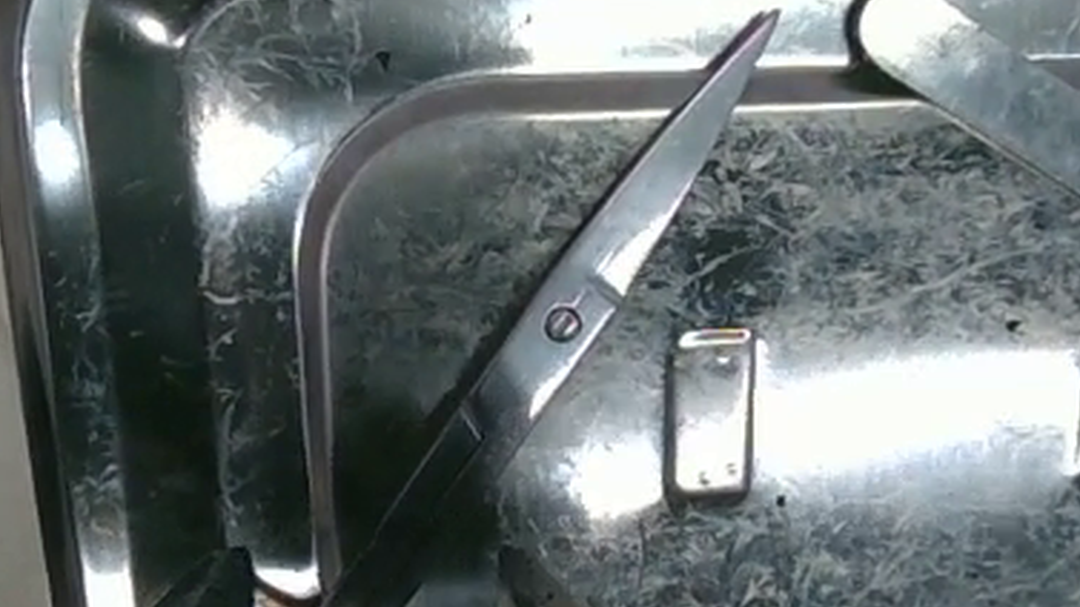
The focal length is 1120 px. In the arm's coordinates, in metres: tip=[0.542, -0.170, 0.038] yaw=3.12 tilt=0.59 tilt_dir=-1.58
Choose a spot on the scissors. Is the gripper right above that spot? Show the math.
Scissors: pixel (497, 456)
Going straight down, the gripper lands at: (382, 519)
Error right in the picture: about 0.017 m
Error up in the picture: about 0.009 m
Picture right, in the arm's axes = (cos(yaw), sin(yaw)) = (cos(3.12), sin(3.12)) = (-1.000, 0.022)
Picture up, in the arm's axes = (-sin(yaw), cos(yaw)) = (-0.022, -1.000)
Move = error right * picture right + error up * picture up = 0.017 * (-1.000, 0.022) + 0.009 * (-0.022, -1.000) = (-0.017, -0.009) m
New position = tip + move = (0.542, -0.170) + (-0.017, -0.009) = (0.525, -0.179) m
Length of the move = sqrt((-0.017)^2 + (-0.009)^2) = 0.019 m
Lined up (within 0.02 m)? 0.019 < 0.02, so yes
